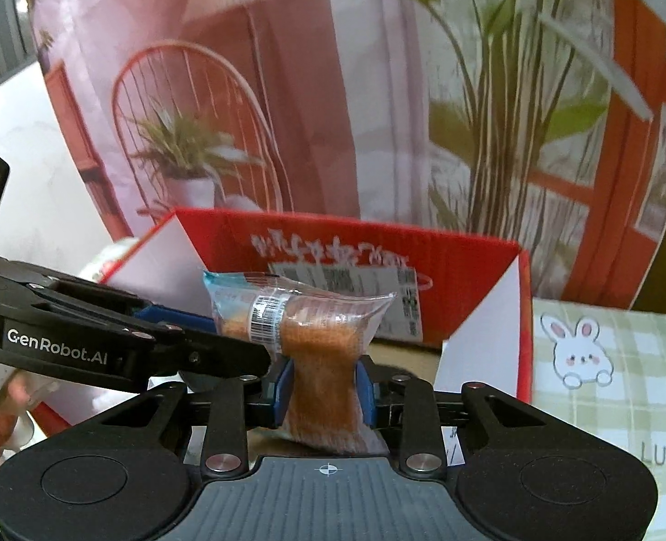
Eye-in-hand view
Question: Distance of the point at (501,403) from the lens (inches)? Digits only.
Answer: 3.0

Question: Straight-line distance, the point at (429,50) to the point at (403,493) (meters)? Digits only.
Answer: 0.347

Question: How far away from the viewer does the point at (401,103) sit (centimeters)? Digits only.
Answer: 32.6

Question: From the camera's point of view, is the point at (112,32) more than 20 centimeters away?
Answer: yes

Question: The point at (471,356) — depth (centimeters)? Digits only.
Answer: 20.4

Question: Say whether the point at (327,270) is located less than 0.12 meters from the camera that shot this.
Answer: no

